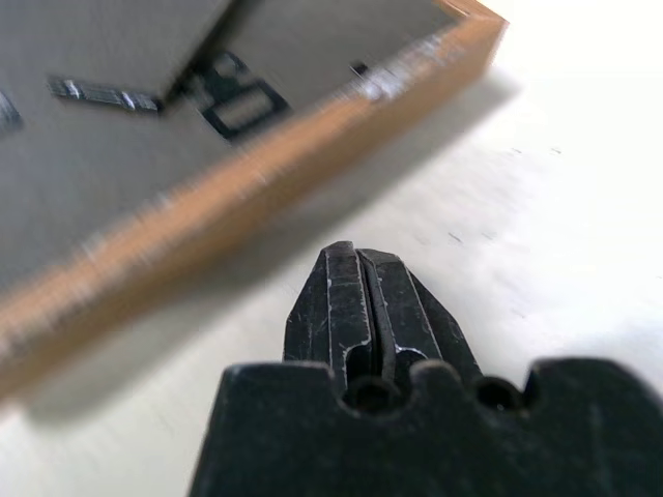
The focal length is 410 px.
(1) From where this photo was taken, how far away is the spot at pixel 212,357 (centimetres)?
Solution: I'd estimate 11.0 centimetres.
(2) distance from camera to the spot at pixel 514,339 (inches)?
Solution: About 4.3 inches from the camera.
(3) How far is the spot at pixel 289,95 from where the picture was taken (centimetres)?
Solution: 12.9 centimetres.
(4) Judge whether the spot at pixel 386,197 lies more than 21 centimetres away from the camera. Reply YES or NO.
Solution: NO.
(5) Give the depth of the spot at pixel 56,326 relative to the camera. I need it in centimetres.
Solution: About 9.6 centimetres from the camera.
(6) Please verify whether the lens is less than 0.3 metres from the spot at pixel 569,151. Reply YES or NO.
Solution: YES.
